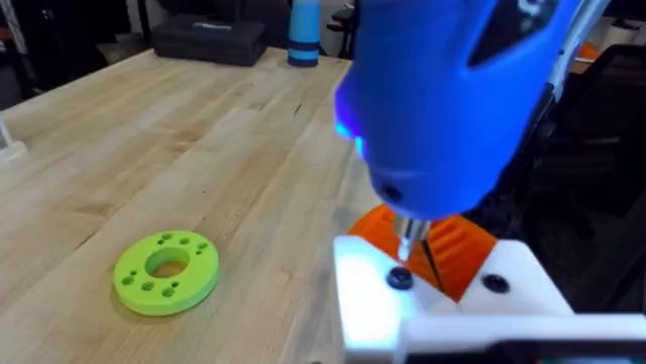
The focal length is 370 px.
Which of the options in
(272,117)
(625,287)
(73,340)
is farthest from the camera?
(272,117)

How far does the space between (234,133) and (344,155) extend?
0.18m

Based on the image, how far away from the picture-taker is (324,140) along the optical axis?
58.6 centimetres

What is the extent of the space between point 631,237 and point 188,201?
0.41 m

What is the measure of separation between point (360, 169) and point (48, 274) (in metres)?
0.38

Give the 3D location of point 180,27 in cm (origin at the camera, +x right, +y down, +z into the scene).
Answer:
(-31.3, -35.2, 82.1)

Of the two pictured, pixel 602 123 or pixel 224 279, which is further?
pixel 602 123

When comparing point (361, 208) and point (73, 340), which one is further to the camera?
point (361, 208)

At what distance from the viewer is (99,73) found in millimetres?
726

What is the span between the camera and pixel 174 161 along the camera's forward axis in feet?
1.64

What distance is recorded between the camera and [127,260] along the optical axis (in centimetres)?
33.0

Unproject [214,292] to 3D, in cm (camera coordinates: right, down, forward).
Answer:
(-9.6, 9.7, 33.4)

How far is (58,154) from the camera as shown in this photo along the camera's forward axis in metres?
0.49

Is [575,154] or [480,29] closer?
[480,29]

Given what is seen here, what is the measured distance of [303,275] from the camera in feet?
1.18

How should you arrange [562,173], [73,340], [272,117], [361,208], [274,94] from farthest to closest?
[562,173] → [274,94] → [272,117] → [361,208] → [73,340]

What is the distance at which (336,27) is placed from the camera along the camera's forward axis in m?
1.90

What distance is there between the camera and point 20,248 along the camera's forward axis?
1.170 ft

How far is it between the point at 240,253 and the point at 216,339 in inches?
3.73

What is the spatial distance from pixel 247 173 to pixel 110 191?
0.536 feet

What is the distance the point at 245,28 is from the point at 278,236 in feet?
2.12

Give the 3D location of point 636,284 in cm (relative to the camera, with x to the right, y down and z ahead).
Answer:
(19.0, 5.9, 22.1)

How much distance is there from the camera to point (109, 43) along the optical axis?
2.14 meters
